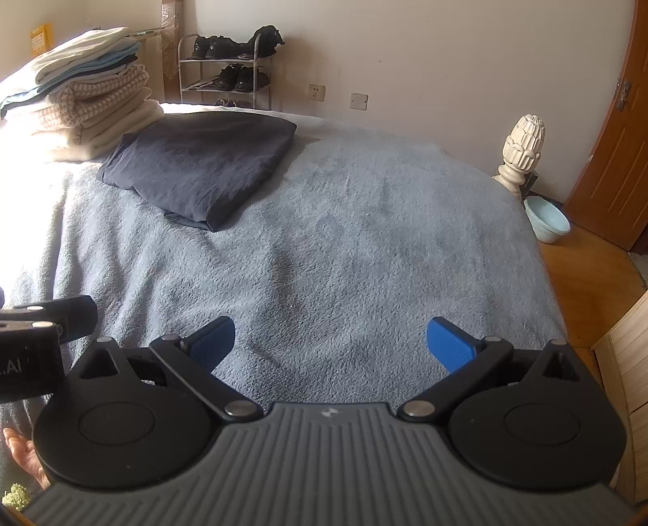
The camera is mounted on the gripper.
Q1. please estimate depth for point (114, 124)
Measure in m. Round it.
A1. 0.38

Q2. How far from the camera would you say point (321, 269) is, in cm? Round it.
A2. 26

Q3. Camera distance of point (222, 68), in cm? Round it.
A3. 123

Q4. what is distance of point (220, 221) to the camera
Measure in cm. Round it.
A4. 28

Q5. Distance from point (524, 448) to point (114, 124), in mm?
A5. 587

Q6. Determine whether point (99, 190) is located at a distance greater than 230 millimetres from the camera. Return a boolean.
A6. True

